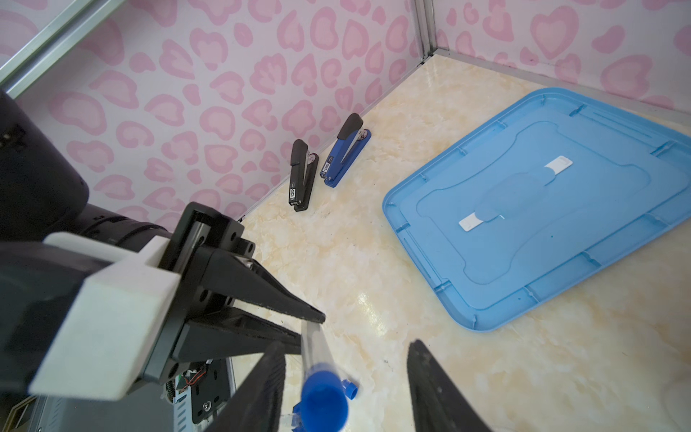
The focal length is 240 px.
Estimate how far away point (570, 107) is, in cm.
37.1
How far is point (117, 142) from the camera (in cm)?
48.0
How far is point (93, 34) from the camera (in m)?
0.387
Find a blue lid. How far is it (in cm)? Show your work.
Position in the image: (560, 186)
Edges: (500, 113), (594, 272)
Size in pixels = √((594 − 500)² + (272 − 113)²) = 185 px
Physical size ≈ 26.5 cm
Depth = focal length × physical size / size in pixels = 240 × 26.5 / 185 = 34.4 cm
